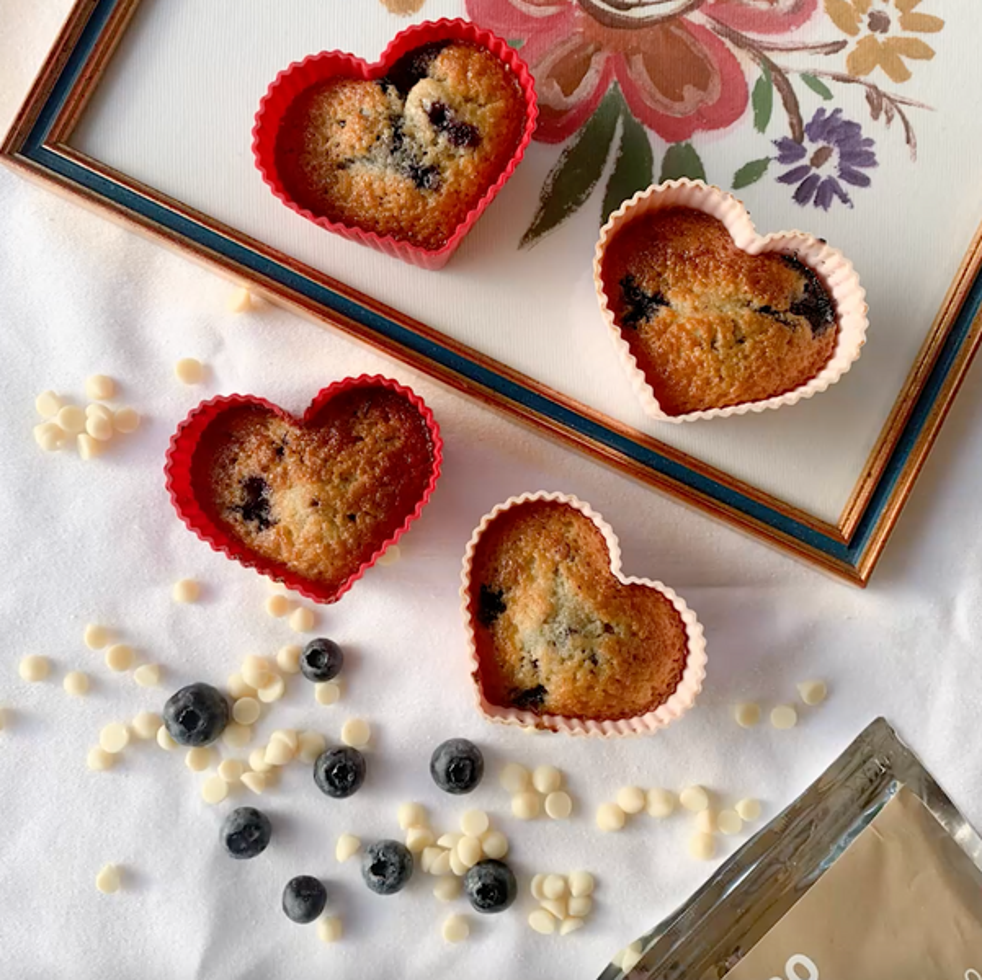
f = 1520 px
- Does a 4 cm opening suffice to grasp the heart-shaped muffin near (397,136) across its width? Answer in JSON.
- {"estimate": false}
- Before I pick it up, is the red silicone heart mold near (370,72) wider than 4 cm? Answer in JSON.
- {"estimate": true}
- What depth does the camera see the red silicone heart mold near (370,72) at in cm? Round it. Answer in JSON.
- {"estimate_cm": 37}
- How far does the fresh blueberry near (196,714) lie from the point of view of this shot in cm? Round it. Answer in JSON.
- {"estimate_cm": 38}
